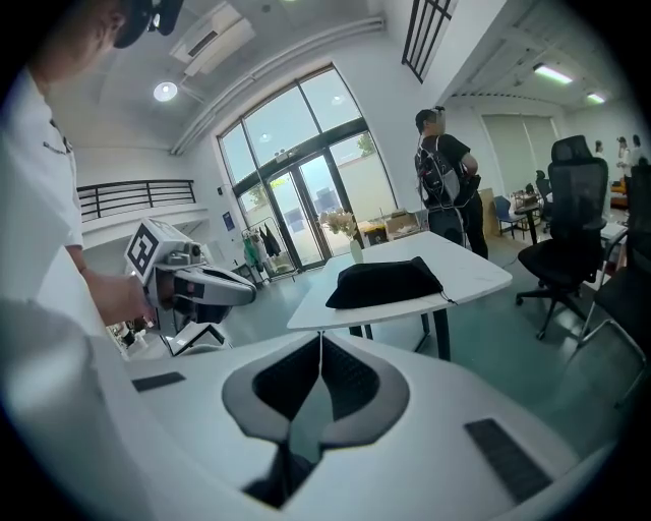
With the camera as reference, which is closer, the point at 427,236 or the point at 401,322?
the point at 427,236

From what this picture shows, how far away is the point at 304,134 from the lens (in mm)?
2854

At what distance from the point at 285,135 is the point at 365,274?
3.845m

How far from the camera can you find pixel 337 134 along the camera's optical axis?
106.61 inches

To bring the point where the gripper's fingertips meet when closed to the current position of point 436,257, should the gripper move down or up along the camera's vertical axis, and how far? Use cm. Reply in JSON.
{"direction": "up", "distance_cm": 4.4}

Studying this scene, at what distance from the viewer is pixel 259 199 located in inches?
139.61

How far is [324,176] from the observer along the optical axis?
3078mm

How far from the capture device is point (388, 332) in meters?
1.145

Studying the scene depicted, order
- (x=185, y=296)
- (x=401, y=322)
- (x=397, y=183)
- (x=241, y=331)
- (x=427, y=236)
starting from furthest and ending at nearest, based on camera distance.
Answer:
(x=397, y=183) > (x=241, y=331) > (x=401, y=322) > (x=427, y=236) > (x=185, y=296)

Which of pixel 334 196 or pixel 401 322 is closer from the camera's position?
pixel 401 322

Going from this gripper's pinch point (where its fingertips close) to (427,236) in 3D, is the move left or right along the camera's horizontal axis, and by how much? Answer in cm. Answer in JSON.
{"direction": "right", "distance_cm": 60.6}

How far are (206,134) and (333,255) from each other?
4882mm

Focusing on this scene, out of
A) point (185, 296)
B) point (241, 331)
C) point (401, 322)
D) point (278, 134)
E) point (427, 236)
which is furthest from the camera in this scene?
point (278, 134)

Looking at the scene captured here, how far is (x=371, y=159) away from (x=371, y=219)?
125.2cm

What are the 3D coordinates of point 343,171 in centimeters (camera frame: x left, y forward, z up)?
(-42.6, 297.3, 176.4)

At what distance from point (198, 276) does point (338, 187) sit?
3.272 m

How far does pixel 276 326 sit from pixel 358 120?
4029 mm

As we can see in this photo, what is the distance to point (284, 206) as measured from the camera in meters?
3.465

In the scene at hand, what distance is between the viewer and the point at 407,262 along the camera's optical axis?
0.491m

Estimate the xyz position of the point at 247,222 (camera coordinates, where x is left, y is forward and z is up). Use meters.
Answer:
(1.993, 3.788, 0.880)

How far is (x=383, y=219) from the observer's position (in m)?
2.846

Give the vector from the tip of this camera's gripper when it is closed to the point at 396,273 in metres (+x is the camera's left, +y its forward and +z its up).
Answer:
(-0.234, 0.341, -0.002)

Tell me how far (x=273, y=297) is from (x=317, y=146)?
10.815 feet

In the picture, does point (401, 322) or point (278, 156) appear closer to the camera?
point (401, 322)

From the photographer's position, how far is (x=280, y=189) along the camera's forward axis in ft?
11.067

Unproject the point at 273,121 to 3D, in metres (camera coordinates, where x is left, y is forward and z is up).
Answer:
(1.185, 2.872, 3.191)

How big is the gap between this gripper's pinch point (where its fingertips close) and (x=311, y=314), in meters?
0.415
